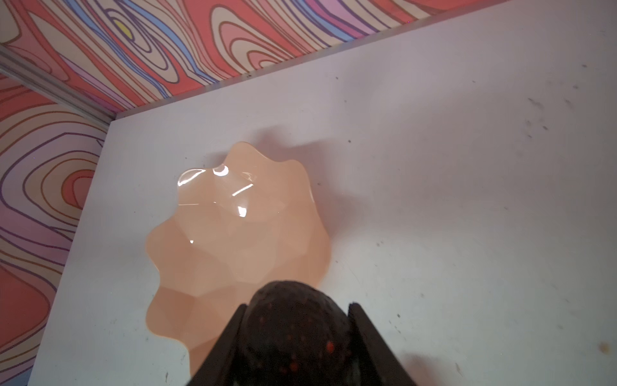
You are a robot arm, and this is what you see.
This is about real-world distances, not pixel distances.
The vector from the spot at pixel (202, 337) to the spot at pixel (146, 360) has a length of 0.145 metres.
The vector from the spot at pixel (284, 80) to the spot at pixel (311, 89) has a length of 0.060 metres.
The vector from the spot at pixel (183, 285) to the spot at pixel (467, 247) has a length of 0.353 metres.
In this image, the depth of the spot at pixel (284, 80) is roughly 0.393 metres.
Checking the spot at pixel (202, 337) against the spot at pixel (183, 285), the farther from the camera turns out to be the spot at pixel (183, 285).
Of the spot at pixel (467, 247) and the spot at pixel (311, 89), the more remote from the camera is the spot at pixel (311, 89).
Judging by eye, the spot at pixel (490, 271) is 0.217 metres from the camera.
